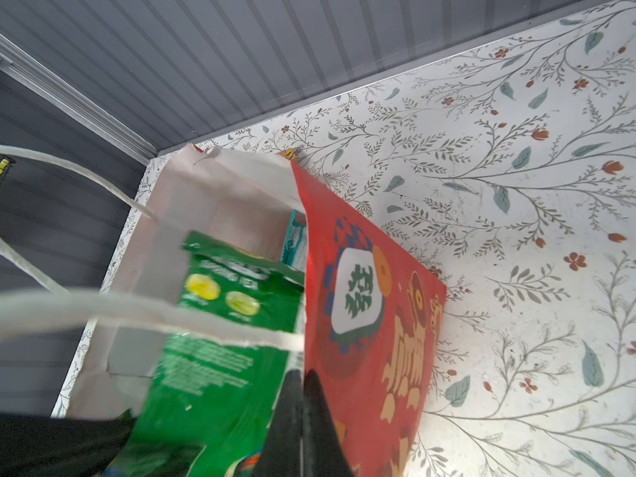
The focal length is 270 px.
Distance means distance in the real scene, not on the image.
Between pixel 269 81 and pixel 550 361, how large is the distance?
0.610 meters

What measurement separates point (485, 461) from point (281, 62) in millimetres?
625

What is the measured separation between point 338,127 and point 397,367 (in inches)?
16.31

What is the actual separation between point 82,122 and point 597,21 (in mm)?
1022

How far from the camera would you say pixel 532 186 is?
32.3cm

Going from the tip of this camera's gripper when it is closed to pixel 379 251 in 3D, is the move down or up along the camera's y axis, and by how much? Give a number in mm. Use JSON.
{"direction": "up", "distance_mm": 42}

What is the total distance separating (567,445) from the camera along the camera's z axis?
0.801 feet

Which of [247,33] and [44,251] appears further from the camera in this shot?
[44,251]

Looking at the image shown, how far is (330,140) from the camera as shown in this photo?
0.486 metres

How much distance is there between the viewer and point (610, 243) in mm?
277

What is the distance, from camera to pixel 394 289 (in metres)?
0.163

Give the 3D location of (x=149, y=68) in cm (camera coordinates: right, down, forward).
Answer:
(-37.0, -34.8, 55.5)

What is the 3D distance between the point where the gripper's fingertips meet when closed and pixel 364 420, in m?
0.060

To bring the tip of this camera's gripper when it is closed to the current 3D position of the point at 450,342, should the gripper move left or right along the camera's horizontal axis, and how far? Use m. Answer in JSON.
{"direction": "right", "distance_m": 0.150}

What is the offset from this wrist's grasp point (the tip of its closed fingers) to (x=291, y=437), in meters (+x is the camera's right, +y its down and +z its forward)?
(0.000, -0.003, -0.030)

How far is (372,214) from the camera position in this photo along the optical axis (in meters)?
0.398

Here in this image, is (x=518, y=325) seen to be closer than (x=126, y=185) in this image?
Yes

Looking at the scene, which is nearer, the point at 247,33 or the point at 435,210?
the point at 435,210

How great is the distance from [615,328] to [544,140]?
0.660ft

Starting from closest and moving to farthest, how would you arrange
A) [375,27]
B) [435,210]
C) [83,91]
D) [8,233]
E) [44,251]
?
1. [435,210]
2. [375,27]
3. [8,233]
4. [44,251]
5. [83,91]

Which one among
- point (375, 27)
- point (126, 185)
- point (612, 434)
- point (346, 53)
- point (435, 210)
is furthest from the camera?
point (126, 185)

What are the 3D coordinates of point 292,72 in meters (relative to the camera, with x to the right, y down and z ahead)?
(-0.054, -0.318, 0.537)

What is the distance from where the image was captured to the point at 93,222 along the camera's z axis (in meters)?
0.673

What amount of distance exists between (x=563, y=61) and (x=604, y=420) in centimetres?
38.1

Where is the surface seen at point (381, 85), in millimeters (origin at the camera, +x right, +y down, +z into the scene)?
(113, -256, 480)

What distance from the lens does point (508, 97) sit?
372mm

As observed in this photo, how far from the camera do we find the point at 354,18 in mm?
438
